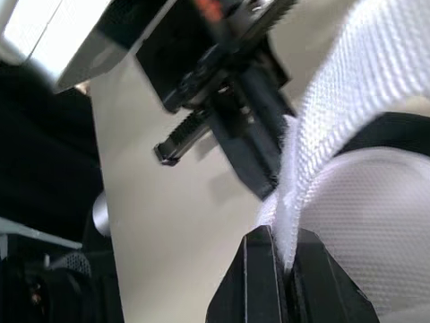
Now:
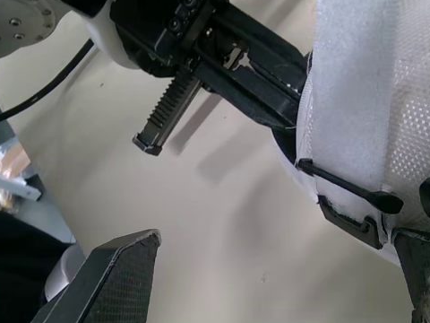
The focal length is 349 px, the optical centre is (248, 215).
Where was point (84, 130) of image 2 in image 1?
[135, 99]
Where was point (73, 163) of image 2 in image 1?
[119, 129]
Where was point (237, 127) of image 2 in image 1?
hidden
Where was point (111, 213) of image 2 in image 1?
[134, 193]
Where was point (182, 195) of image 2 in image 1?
[189, 203]
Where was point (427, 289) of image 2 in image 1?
on the gripper
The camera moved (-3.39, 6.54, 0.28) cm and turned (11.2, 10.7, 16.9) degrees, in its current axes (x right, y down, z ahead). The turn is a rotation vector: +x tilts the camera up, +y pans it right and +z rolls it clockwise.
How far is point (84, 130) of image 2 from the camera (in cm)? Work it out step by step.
In image 1: (135, 99)
Lens distortion: small
With the camera's turn undone = (135, 99) rotated by (-11.2, -10.7, -16.9) degrees = (43, 212)
Disparity in y = 212 - 130 = 82 px
Pixels from centre = 212 - 215 = -3 px
Depth = (focal length * move down - pixels from centre * move ahead) / disparity = (349 * 6.54 - (-3) * 0.28) / 82 = (2282.46 - (-0.84)) / 82 = 2283.3 / 82 = 27.8 cm
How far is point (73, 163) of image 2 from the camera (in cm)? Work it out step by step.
In image 1: (119, 129)
Lens distortion: small
With the camera's turn undone = (119, 129) rotated by (-11.2, -10.7, -16.9) degrees = (31, 247)
Disparity in y = 247 - 163 = 84 px
Pixels from centre = 247 - 215 = 32 px
Depth = (focal length * move down - pixels from centre * move ahead) / disparity = (349 * 6.54 - 32 * 0.28) / 84 = (2282.46 - 8.96) / 84 = 2273.5 / 84 = 27.1 cm
